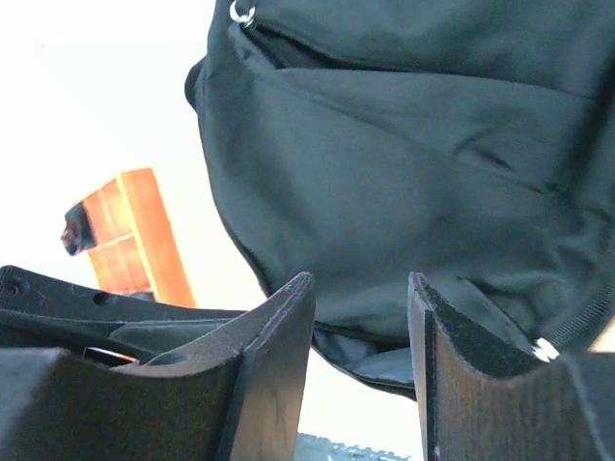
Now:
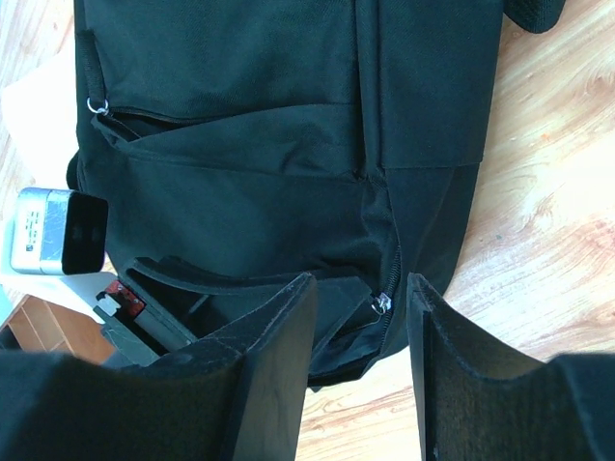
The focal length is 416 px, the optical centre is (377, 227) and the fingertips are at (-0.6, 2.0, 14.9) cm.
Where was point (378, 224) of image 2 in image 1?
[578, 264]
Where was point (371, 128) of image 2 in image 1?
out of view
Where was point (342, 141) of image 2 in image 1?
[558, 143]
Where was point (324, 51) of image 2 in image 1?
[578, 19]
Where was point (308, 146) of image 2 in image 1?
[505, 135]
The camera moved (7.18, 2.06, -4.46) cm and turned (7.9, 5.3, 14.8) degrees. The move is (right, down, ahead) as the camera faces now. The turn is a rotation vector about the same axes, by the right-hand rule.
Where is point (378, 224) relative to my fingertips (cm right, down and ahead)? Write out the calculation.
Match in image 1: (578, 264)
Lens distortion: small
With the camera's turn undone = (578, 264) rotated by (-7.9, -5.3, -14.8) degrees = (545, 273)
Disparity in x = 545 - 378 = 167 px
Pixels from centre = 545 - 377 = 168 px
Depth = (focal length * move right - pixels from centre * move ahead) / disparity = (416 * 7.18 - 168 * (-4.46)) / 167 = (2986.88 - (-749.28)) / 167 = 3736.16 / 167 = 22.4 cm
Right of the camera = (x - centre x) * depth / focal length = (378 - 377) * 22.4 / 416 = 0.1 cm
Down from the camera = (y - centre y) * depth / focal length = (224 - 227) * 22.4 / 416 = -0.2 cm
From the fingertips = (right, down, depth) - fingertips = (0.1, -0.2, 22.4) - (-0.6, 2.0, 14.9) = (0.7, -2.2, 7.5) cm
If I closed now, would that point be between the fingertips? no
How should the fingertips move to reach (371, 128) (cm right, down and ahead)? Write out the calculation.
Match in image 1: out of view, so can't triangulate
Depth ~ 21.2 cm
Right of the camera = (x - centre x) * depth / focal length = (371 - 377) * 21.2 / 416 = -0.3 cm
Down from the camera = (y - centre y) * depth / focal length = (128 - 227) * 21.2 / 416 = -5.0 cm
From the fingertips = (right, down, depth) - fingertips = (-0.3, -5.0, 21.2) - (-0.6, 2.0, 14.9) = (0.3, -7.0, 6.3) cm
If I closed now, would that point be between the fingertips? no
